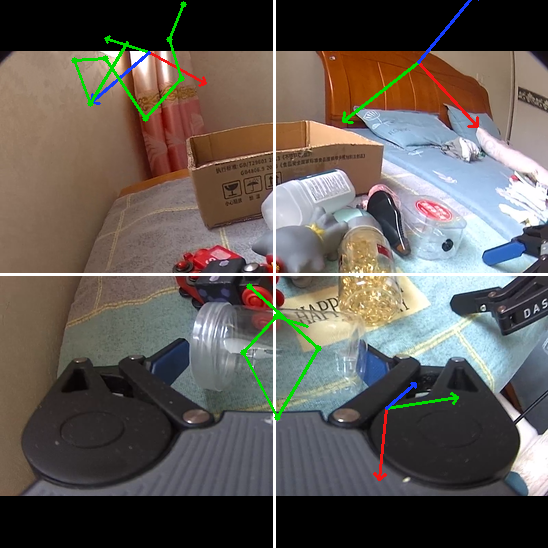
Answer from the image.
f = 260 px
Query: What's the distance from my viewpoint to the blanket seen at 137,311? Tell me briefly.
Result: I'd say 0.205 meters.
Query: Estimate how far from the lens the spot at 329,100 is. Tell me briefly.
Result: Roughly 1.097 meters.
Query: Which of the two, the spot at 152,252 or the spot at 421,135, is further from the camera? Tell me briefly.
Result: The spot at 421,135, it's more distant.
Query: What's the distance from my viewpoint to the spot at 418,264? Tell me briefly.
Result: The camera is 0.226 meters from the spot at 418,264.
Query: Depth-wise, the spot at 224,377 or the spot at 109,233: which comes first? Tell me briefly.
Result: It's the spot at 224,377.
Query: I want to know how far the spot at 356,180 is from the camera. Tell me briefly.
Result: It's roughly 0.311 meters from the lens.
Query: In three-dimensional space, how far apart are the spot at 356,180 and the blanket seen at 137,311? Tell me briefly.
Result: About 0.303 meters.
